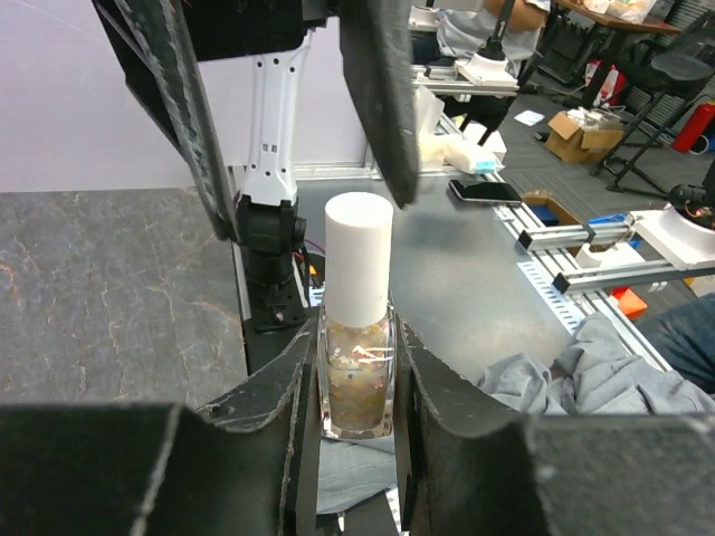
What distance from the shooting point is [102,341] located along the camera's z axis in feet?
1.727

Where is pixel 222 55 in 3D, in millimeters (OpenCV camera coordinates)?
(-49, -74, 151)

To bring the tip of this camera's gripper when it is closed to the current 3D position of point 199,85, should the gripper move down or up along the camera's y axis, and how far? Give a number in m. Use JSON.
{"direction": "up", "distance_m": 0.061}

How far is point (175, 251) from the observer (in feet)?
2.149

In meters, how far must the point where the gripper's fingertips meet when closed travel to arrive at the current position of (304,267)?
0.531

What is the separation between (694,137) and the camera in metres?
3.531

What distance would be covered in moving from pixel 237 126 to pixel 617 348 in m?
0.718

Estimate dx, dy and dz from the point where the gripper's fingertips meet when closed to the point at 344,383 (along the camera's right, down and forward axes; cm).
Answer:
(-0.3, 1.0, -4.0)

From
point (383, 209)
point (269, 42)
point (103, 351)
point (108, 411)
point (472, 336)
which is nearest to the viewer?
point (108, 411)

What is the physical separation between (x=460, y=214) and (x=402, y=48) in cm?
76.3

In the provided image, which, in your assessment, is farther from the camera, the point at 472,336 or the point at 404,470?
the point at 472,336

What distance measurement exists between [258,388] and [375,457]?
1.261 feet

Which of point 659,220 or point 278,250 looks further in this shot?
point 659,220

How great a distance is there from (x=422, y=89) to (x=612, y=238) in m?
0.488

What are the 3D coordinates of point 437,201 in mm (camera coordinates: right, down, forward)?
(145, -135, 867)

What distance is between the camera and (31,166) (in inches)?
28.09

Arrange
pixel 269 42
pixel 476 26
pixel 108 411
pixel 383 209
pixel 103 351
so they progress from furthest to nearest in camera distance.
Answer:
pixel 476 26
pixel 103 351
pixel 269 42
pixel 383 209
pixel 108 411

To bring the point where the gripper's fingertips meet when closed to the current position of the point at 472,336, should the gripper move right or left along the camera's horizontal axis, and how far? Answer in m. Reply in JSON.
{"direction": "right", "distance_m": 0.156}

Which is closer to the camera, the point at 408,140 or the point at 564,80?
the point at 408,140

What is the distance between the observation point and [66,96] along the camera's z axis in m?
0.662

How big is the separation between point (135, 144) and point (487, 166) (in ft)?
2.255

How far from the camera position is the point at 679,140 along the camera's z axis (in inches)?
141.85

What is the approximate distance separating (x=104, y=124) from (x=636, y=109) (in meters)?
4.447

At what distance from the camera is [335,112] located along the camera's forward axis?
2.707 feet

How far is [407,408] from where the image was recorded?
0.099 m

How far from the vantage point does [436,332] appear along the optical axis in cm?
62.0

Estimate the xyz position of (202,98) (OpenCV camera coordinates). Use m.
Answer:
(-0.037, -0.040, 0.101)
